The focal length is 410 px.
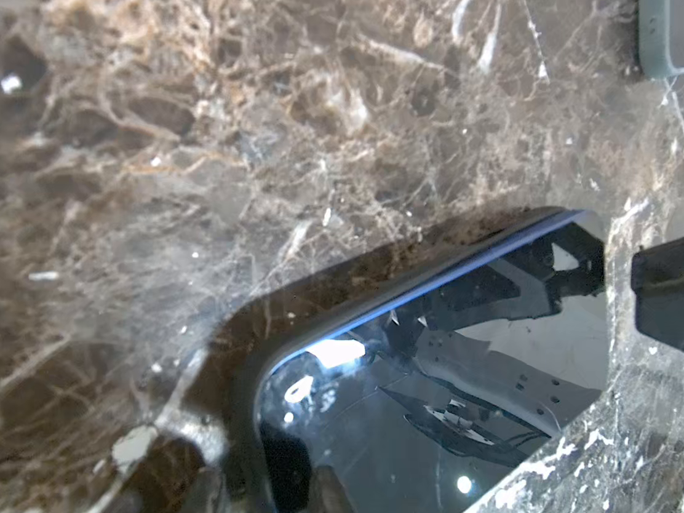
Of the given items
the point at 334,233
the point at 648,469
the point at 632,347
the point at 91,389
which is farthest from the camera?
the point at 648,469

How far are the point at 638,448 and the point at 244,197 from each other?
271 mm

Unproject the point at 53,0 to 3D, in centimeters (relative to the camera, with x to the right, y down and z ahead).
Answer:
(-5.2, -4.4, 6.7)

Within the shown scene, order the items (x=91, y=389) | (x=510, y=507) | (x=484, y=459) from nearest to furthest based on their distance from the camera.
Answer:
(x=91, y=389) < (x=484, y=459) < (x=510, y=507)

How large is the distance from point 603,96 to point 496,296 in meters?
0.120

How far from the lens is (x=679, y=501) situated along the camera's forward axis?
317 millimetres

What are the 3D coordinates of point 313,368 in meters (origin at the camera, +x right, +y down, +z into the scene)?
(-0.007, 0.024, 0.096)

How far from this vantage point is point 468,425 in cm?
13.7

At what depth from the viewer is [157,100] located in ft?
0.263

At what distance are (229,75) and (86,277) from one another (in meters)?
0.052

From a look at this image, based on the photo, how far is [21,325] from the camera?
6.7 cm

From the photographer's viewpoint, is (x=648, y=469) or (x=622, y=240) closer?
(x=622, y=240)

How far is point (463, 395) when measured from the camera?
13.4 centimetres

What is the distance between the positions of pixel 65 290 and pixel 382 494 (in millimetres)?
93

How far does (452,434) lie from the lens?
0.132 metres

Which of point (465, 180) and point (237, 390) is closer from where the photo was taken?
point (237, 390)

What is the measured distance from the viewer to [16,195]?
65mm

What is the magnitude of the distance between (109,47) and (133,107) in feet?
0.036

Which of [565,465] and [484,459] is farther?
[565,465]

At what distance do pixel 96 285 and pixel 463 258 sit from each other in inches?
3.89

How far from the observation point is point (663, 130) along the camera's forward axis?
0.821ft

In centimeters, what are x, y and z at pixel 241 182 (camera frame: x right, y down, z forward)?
(-2.4, -1.6, 9.4)

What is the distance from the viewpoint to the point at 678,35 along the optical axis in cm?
22.7
